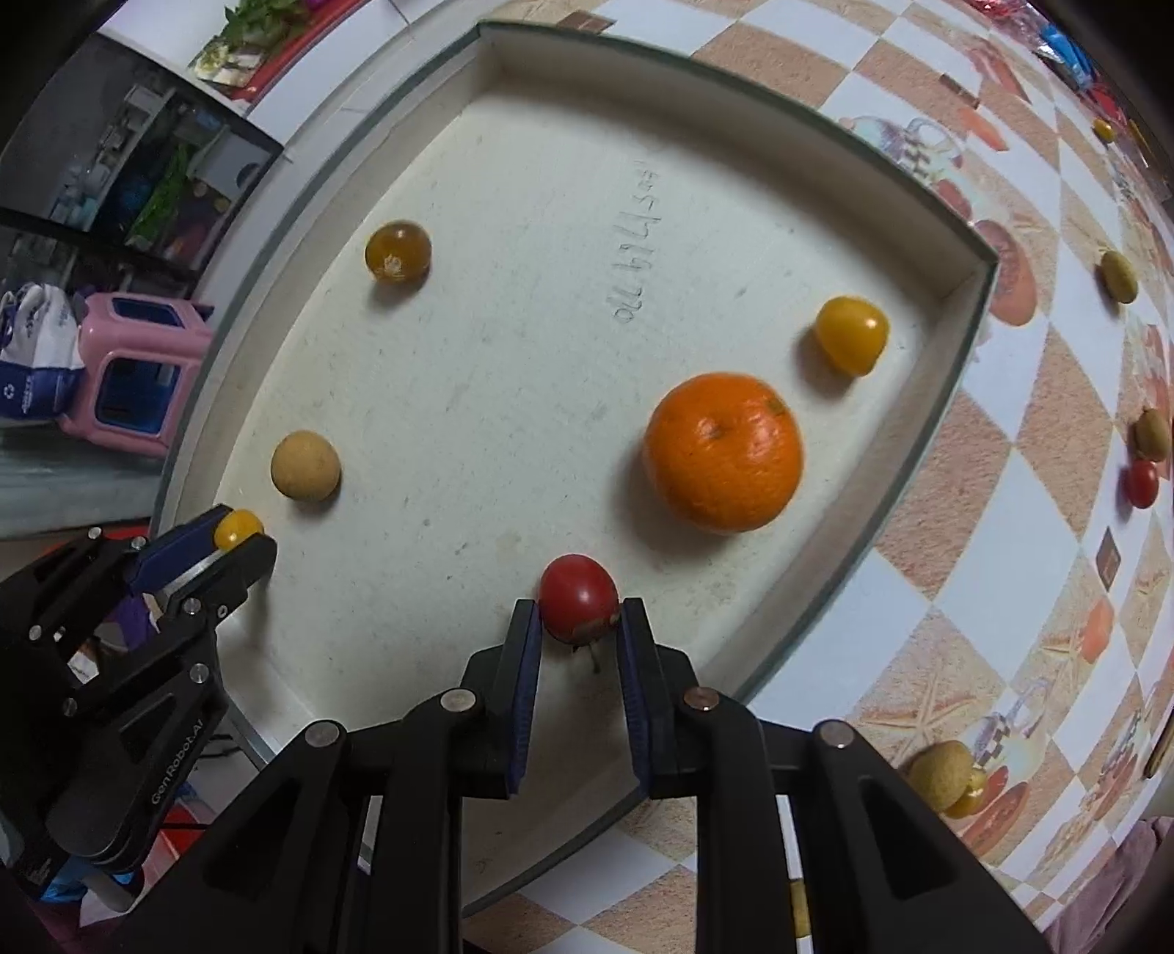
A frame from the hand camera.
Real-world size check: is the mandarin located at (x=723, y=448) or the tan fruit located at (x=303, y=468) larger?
The mandarin.
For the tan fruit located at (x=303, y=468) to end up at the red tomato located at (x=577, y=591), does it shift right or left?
Right.
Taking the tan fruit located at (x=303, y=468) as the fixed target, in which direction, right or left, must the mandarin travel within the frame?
Left.
